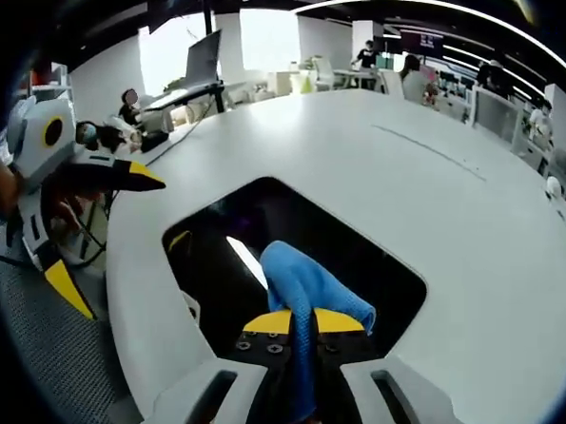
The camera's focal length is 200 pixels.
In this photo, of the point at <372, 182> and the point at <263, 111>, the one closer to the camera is the point at <372, 182>.
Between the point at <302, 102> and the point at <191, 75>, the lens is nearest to the point at <302, 102>.
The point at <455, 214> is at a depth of 19 cm.
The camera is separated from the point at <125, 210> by 26 cm.
